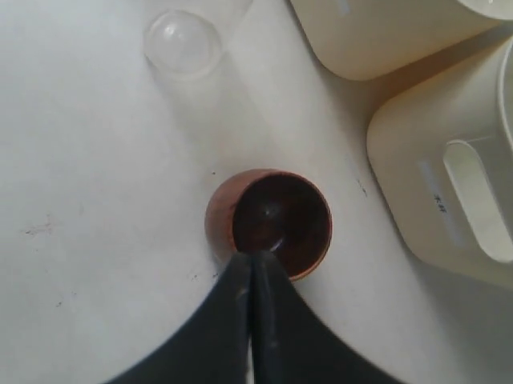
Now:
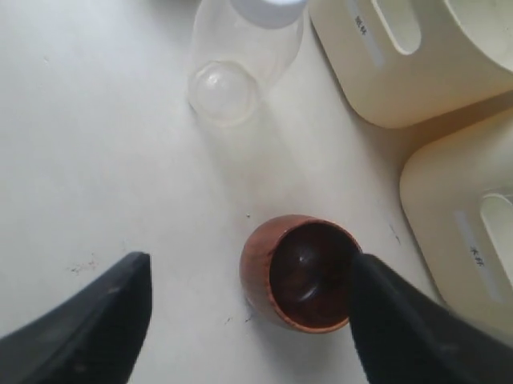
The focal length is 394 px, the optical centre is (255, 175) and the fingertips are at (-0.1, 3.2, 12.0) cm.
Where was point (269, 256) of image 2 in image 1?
[231, 209]
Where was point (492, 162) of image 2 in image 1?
[457, 108]
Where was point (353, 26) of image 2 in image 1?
out of view
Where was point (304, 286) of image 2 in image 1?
[270, 239]
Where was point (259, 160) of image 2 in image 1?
[223, 115]
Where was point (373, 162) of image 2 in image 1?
[339, 117]
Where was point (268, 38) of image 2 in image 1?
out of view
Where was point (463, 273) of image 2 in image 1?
[427, 220]
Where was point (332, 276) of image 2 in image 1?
[298, 228]
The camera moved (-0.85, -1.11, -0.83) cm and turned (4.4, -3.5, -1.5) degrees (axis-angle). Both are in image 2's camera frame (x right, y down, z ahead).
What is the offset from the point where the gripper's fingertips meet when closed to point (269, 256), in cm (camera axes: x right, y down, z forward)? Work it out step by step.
Same point in image 1: (231, 209)
Lens distortion: small
Without the rotation = (231, 209) rotated by (-4.4, 3.5, 1.5) degrees = (254, 239)
Parallax in y = 239 - 256 = -17 px
Pixels from centre = 239 - 175 = 64 px
Depth = (focal length * move down - pixels from centre * move ahead) / parallax = (394 * (-1.11) - 64 * (-0.83)) / (-17) = (-437.34 - (-53.12)) / (-17) = -384.22 / (-17) = 22.6 cm
Right of the camera = (x - centre x) * depth / focal length = (269 - 255) * 22.6 / 394 = 0.8 cm
Down from the camera = (y - centre y) * depth / focal length = (256 - 175) * 22.6 / 394 = 4.6 cm
From the fingertips = (right, down, depth) - fingertips = (0.8, 4.6, 22.6) - (-0.1, 3.2, 12.0) = (0.9, 1.4, 10.6) cm
Between the fingers? no
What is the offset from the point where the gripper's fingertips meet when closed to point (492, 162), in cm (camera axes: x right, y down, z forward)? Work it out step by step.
Same point in image 1: (457, 108)
Lens distortion: small
Without the rotation = (457, 108) rotated by (-4.4, 3.5, 1.5) degrees = (488, 143)
Parallax in y = 143 - 162 = -19 px
Pixels from centre = 143 - 175 = -32 px
Depth = (focal length * move down - pixels from centre * move ahead) / parallax = (394 * (-1.11) - (-32) * (-0.83)) / (-19) = (-437.34 - 26.56) / (-19) = -463.9 / (-19) = 24.4 cm
Right of the camera ~ 14.5 cm
Down from the camera ~ -0.8 cm
From the fingertips = (right, down, depth) - fingertips = (14.5, -0.8, 24.4) - (-0.1, 3.2, 12.0) = (14.6, -4.0, 12.4) cm
Between the fingers? no
